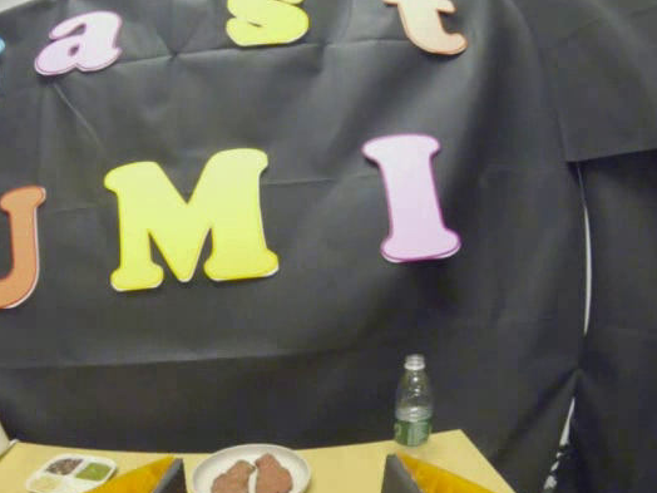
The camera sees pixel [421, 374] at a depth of 23.4 inches.
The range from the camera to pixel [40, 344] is 27.9 inches.
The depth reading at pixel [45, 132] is 29.7 inches.
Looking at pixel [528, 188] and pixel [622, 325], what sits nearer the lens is pixel [622, 325].
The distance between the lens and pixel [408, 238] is 33.6 inches.
